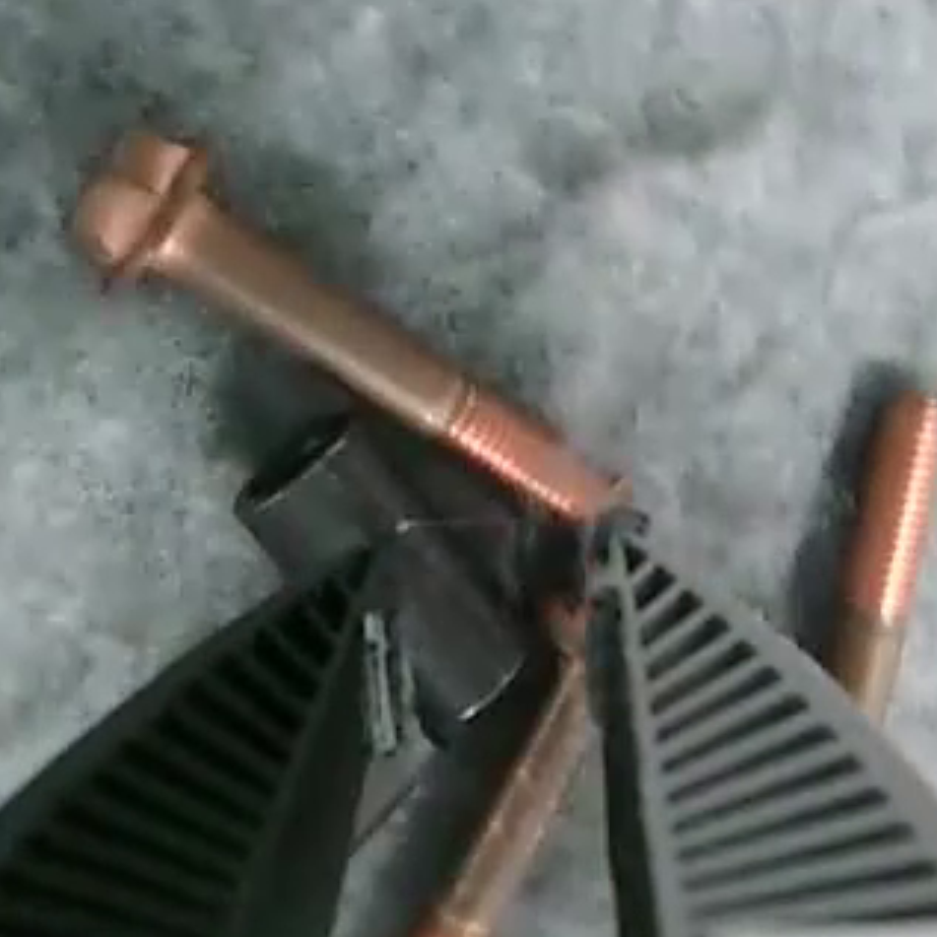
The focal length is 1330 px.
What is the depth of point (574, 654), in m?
0.16
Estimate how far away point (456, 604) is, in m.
0.14
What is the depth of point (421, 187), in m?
0.15
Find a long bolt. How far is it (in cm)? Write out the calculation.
Location: (341, 341)
Edge pixels: (93, 179), (551, 425)
Size in the image = √((551 − 93)² + (425 − 179)²) = 520 px
True size ≈ 5.8 cm
Depth = focal length × true size ÷ size in the image = 1330 × 5.8 ÷ 520 = 14.8 cm
